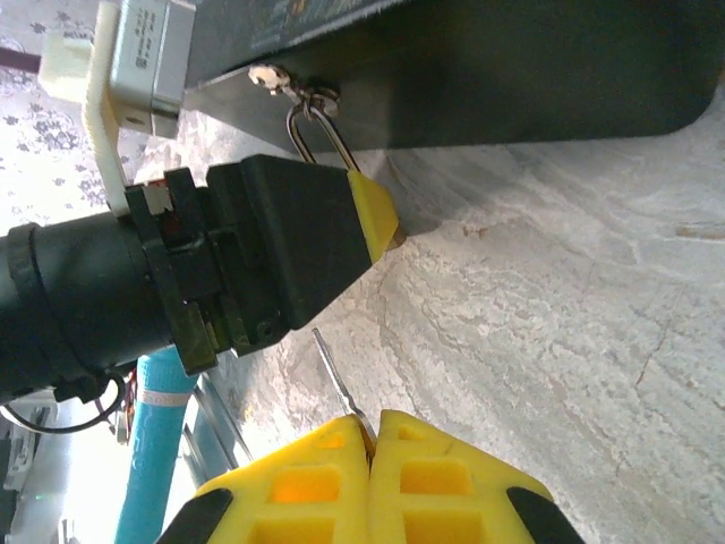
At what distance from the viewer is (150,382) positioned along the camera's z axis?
0.30 metres

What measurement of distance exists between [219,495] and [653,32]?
0.403 ft

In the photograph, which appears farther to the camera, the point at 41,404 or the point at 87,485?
the point at 41,404

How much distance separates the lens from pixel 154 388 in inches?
11.79

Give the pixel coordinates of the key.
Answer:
[337,380]

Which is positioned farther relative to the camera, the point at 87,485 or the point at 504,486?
the point at 87,485

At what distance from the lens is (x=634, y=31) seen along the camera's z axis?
0.10 m

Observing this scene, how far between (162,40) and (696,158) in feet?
0.57

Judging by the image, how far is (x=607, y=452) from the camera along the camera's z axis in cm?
12.7

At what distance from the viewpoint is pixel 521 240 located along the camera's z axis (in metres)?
0.16

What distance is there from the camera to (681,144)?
0.13m

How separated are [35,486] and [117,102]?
74.9cm

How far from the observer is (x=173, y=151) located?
0.50m

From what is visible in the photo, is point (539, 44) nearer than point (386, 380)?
Yes

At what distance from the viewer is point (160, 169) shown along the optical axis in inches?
20.94

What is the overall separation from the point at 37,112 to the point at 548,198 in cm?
64.8

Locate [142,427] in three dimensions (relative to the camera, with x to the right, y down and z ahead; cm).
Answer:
(-15.2, 10.6, 30.0)

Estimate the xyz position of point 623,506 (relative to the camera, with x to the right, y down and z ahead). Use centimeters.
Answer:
(7.2, 6.5, 12.1)
